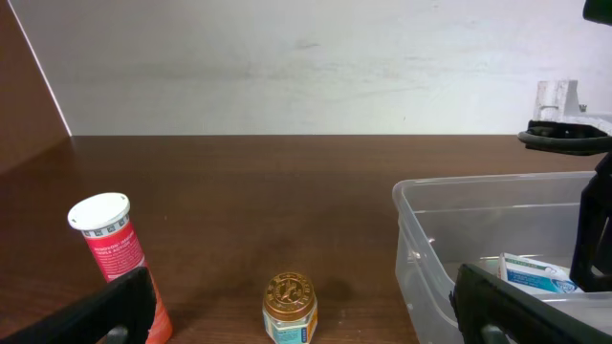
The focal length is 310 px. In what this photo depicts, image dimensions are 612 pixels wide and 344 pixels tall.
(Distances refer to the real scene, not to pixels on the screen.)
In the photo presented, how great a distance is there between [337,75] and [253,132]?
0.209m

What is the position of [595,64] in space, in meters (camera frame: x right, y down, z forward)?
(0.507, -0.191, 0.541)

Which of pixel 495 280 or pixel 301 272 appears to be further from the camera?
pixel 301 272

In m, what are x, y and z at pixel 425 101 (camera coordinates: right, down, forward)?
(0.228, -0.137, 0.599)

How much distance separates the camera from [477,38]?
0.537 m

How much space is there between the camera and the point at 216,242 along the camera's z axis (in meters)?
0.371

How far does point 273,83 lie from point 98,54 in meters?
0.349

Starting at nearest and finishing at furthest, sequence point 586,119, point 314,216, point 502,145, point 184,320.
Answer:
point 586,119 < point 184,320 < point 314,216 < point 502,145

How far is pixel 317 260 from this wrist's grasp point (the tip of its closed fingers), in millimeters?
253

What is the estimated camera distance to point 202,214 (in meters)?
0.420

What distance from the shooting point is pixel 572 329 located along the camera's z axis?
5.8 cm

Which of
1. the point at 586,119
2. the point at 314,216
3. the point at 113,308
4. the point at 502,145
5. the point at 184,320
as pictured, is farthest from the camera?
the point at 502,145

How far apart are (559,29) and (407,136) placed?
0.986ft

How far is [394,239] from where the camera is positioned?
0.366 metres

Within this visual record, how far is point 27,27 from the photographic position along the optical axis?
0.591 meters

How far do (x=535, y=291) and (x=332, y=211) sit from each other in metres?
0.228

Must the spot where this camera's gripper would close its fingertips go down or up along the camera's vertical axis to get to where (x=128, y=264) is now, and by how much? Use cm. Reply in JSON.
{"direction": "down", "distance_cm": 2.9}

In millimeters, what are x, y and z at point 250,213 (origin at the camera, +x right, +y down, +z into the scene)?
(-77, 55, 419)

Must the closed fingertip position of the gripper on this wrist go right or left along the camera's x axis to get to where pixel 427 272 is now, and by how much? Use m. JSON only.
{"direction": "right", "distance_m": 0.080}

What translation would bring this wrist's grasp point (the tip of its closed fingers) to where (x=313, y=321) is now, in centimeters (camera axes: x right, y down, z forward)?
(0.6, 8.5, 15.2)

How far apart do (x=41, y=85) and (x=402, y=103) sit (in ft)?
2.402

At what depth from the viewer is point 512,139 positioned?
0.593 meters

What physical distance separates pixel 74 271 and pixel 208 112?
0.393m

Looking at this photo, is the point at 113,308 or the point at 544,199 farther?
the point at 544,199

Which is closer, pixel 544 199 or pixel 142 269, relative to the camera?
pixel 142 269

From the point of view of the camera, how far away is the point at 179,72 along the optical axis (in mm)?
609

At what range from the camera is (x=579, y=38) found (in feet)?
1.717
